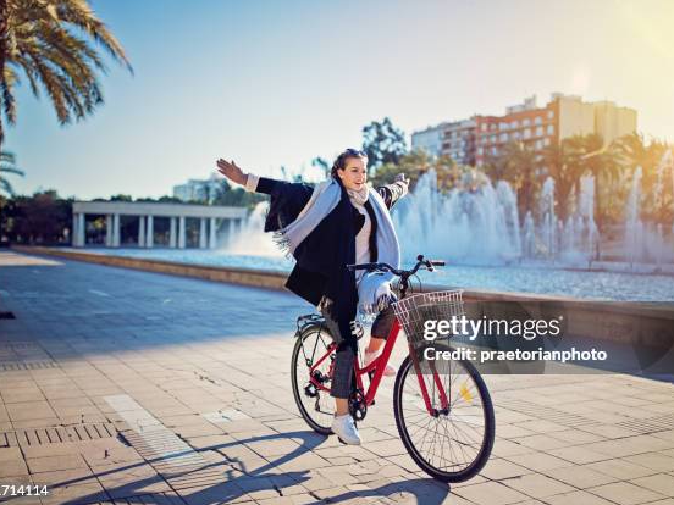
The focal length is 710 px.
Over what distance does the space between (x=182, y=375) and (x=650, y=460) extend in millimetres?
4331

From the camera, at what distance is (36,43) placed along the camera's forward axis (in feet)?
55.1

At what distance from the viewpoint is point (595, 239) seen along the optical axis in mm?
57170

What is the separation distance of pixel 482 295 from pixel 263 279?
29.7 feet

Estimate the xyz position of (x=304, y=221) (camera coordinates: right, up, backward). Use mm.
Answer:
(-205, 197, -4474)

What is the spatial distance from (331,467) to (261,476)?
0.43m

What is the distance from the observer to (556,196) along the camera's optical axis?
59908 mm

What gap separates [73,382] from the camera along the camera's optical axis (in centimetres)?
654

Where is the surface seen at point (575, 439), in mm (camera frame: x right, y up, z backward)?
(1610, -1264, -4757)

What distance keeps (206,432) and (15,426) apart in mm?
1353

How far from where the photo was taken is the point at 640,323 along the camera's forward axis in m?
8.46

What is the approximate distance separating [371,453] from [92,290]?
15122mm

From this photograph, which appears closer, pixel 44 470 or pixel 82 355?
pixel 44 470

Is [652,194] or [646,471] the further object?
[652,194]

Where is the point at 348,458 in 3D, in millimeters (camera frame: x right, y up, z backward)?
(72, -1279, -4397)

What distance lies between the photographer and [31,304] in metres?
14.4

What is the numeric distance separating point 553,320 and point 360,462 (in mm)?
6013

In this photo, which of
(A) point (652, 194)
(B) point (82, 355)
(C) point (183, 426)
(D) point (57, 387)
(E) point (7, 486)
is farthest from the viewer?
(A) point (652, 194)

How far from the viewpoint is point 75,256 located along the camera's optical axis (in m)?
46.3

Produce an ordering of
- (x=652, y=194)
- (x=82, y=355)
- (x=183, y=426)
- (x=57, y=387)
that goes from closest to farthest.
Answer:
(x=183, y=426), (x=57, y=387), (x=82, y=355), (x=652, y=194)

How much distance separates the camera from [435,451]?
405 centimetres

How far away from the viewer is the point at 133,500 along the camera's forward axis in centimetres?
362

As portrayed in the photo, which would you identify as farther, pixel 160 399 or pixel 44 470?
pixel 160 399
